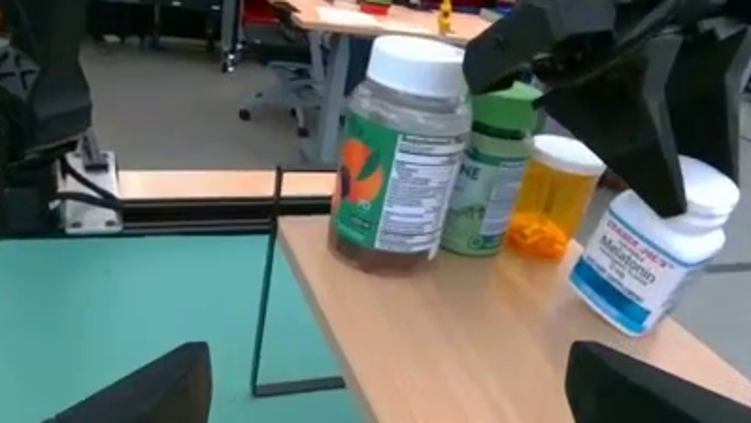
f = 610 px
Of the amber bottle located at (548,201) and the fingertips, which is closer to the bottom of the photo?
the fingertips
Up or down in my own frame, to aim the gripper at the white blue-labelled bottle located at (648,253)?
down
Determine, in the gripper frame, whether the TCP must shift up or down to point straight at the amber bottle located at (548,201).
down
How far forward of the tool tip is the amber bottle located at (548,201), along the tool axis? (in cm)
24.8 centimeters
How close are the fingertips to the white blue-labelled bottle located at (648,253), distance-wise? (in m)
0.226 meters
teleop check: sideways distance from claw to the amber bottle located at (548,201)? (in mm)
right 116 millimeters
